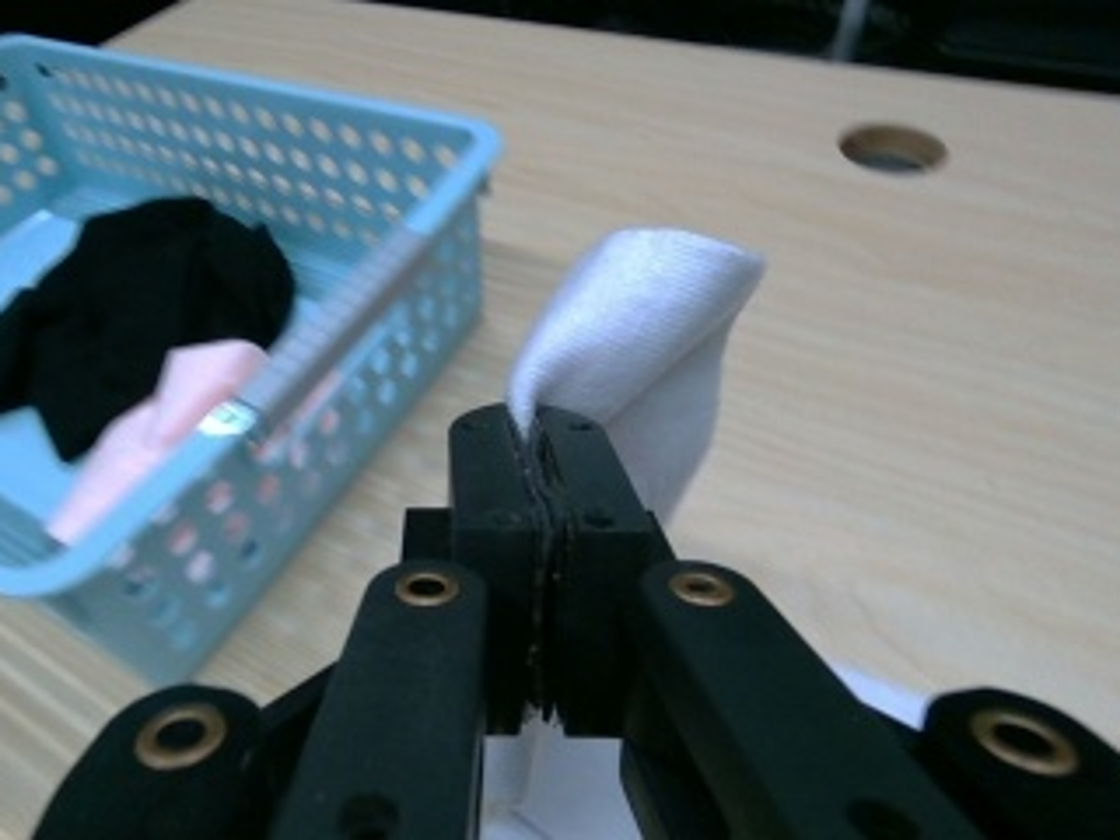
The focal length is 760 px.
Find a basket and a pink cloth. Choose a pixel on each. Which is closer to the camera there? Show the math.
Basket: at (61, 131), depth ≈ 40.4 cm
Pink cloth: at (211, 369), depth ≈ 27.6 cm
Depths: 27.6 < 40.4
Closer to the camera: pink cloth
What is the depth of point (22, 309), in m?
0.316
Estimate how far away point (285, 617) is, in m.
0.244
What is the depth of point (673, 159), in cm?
39.3
